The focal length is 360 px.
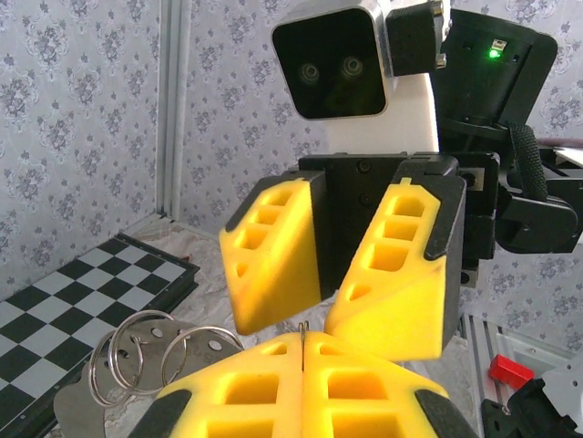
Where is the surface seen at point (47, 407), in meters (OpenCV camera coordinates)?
(-0.277, 0.209, 0.395)

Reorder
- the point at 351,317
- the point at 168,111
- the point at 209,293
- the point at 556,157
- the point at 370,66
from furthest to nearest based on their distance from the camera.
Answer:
the point at 168,111
the point at 209,293
the point at 556,157
the point at 370,66
the point at 351,317

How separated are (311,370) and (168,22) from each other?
778 mm

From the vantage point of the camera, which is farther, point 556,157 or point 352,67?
point 556,157

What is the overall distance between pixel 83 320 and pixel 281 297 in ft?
1.58

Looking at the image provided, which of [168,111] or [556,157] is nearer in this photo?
[556,157]

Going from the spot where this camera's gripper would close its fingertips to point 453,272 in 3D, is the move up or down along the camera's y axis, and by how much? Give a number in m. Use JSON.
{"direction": "up", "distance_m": 0.019}

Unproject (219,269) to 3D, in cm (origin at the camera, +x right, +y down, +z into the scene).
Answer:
(-15.3, 10.0, 71.5)

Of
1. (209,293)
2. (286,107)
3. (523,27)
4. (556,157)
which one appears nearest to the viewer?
(523,27)

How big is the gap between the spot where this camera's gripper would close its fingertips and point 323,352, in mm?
14

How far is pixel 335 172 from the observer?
161mm

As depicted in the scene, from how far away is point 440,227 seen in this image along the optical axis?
0.351 feet

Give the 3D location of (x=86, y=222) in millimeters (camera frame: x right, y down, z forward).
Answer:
(-399, 5, 675)

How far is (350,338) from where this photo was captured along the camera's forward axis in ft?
0.31

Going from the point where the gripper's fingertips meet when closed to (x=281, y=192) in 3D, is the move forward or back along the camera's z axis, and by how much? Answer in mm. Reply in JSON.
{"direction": "forward", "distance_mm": 54}

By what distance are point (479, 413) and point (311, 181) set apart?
1.907 ft

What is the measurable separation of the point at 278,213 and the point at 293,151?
619mm

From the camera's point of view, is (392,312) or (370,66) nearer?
(392,312)

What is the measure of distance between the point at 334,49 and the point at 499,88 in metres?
0.11

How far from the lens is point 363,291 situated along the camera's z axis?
3.94 inches

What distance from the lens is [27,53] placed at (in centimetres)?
47.6

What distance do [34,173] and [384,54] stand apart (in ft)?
1.96

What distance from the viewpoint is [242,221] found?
13.8 centimetres

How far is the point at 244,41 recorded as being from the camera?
0.68 metres

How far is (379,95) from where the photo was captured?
141 mm

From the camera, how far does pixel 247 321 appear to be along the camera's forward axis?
0.11 m

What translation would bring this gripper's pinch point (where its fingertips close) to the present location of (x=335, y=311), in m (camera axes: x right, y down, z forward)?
(0.009, -0.010, 0.003)
